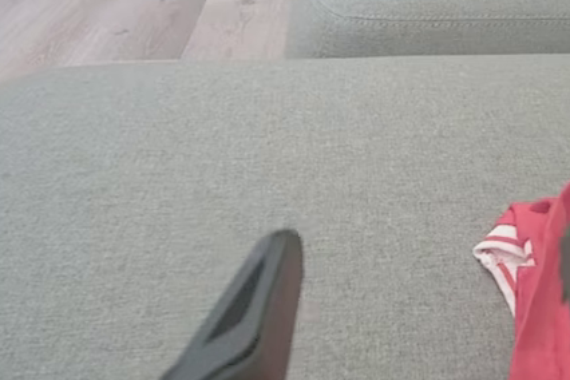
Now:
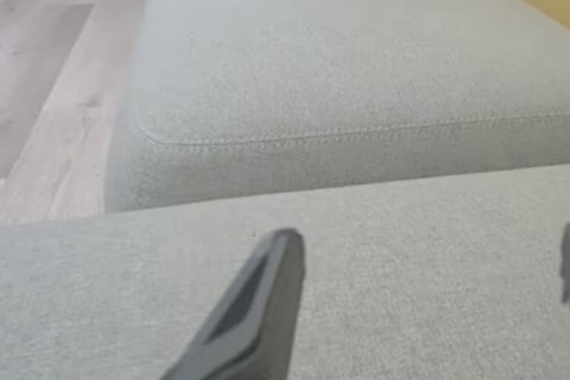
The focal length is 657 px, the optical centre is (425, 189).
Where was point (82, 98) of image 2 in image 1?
out of view
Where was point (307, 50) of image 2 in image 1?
out of view
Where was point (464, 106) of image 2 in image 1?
out of view
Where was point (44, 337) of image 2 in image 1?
[293, 119]
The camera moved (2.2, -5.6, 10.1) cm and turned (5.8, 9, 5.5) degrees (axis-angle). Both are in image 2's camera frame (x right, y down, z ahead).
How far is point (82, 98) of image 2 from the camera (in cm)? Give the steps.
In image 1: out of view, so can't triangulate
Depth ~ 146.0 cm
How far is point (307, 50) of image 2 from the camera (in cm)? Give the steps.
In image 1: out of view, so can't triangulate
Depth ~ 66.6 cm
